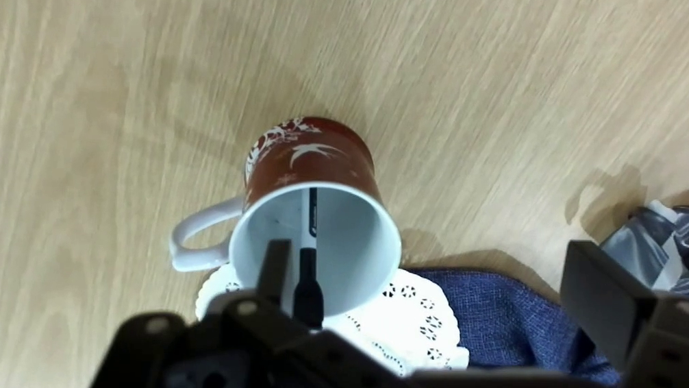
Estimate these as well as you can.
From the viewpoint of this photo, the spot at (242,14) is 29 cm away.
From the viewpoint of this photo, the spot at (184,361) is 11 cm away.
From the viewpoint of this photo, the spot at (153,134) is 32 cm away.
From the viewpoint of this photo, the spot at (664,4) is 32 cm away.
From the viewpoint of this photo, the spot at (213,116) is 32 cm away.
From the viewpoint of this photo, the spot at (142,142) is 32 cm away.
